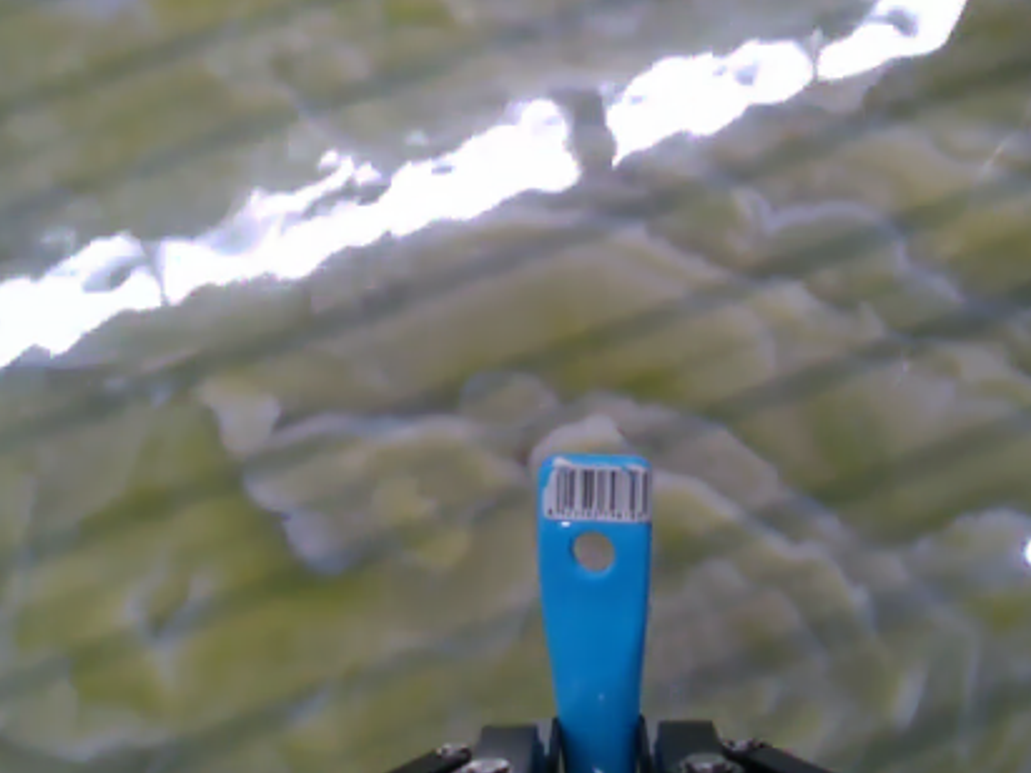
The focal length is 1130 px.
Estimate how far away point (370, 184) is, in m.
0.399
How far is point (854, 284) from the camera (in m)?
0.389
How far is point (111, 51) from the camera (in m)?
0.410
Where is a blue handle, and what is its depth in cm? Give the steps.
Location: (593, 485)
Opposite edges: (545, 616), (645, 616)
Apparent size = 645 − 545 = 100 px
Actual size ≈ 1.4 cm
Distance from the camera = focal length × actual size ÷ apparent size = 1130 × 1.4 ÷ 100 = 15.8 cm
